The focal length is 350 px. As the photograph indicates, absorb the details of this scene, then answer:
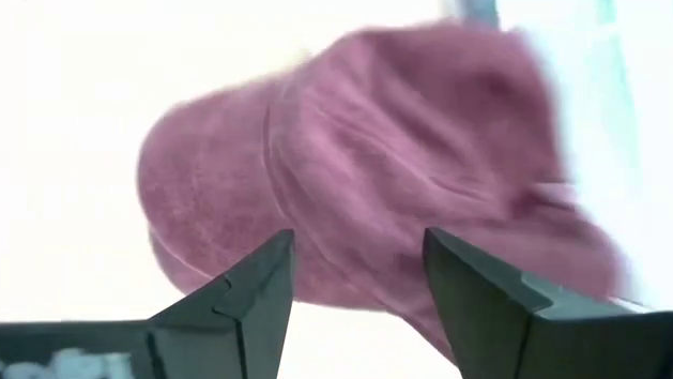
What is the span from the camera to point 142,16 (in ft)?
0.797

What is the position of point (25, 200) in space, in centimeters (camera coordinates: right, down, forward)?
(-21.6, 0.8, 23.5)

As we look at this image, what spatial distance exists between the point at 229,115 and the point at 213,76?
0.113 meters

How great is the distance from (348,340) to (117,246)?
0.186 m

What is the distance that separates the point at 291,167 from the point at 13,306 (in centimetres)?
24.9

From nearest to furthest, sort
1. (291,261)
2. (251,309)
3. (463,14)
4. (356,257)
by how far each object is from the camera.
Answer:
(251,309)
(291,261)
(356,257)
(463,14)

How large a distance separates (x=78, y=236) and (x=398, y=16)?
0.944 feet

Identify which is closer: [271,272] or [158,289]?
[271,272]

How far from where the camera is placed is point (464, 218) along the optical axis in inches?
5.11

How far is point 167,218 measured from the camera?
6.56 inches

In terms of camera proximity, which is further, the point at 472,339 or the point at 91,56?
the point at 91,56

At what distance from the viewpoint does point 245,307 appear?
0.200ft

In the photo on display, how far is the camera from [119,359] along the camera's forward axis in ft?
0.108

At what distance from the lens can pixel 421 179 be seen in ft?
0.427

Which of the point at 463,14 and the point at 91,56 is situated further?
the point at 463,14

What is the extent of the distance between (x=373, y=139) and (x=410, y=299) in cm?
6.0

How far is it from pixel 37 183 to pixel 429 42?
0.883ft

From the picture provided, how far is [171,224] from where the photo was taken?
0.166 m

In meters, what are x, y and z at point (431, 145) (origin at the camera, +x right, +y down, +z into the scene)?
(0.037, -0.017, 0.136)

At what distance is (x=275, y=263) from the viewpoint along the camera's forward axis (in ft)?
0.261

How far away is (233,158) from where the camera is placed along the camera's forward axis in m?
0.153

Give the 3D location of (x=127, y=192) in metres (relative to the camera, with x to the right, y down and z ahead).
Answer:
(-0.150, 0.002, 0.245)

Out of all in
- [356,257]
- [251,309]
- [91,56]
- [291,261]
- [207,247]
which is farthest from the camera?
[91,56]
